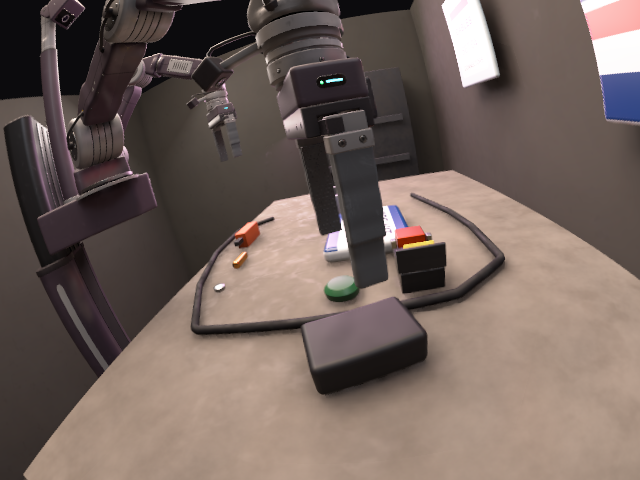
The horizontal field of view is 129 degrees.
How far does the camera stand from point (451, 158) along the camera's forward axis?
170.4 centimetres

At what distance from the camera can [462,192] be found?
0.865m

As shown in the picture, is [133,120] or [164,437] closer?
[164,437]

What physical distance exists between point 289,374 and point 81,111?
0.559 meters

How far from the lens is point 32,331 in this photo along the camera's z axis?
92.6cm

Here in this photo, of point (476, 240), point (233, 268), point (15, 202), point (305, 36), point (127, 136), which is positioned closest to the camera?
point (305, 36)

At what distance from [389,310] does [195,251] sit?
2482mm

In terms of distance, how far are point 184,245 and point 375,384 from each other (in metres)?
2.566

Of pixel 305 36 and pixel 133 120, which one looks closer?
pixel 305 36

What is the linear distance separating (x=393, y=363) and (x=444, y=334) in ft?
0.293

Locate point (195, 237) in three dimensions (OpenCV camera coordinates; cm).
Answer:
(-112.9, -2.3, 242.0)

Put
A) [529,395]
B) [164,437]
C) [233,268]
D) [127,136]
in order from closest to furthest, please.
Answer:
[529,395]
[164,437]
[233,268]
[127,136]

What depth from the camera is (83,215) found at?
16.33 inches

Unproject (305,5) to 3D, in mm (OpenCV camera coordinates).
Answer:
(-10, -165, 153)

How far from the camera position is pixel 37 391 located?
32.81 inches

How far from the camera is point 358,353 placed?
0.882ft

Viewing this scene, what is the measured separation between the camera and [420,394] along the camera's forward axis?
246mm

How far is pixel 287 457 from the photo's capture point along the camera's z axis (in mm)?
209

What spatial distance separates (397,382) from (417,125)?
196.2 cm

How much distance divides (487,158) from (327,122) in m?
1.304

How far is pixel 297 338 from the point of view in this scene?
38.2 cm

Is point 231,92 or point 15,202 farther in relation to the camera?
point 231,92

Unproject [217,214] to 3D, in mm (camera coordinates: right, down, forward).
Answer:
(-870, -216, 2308)
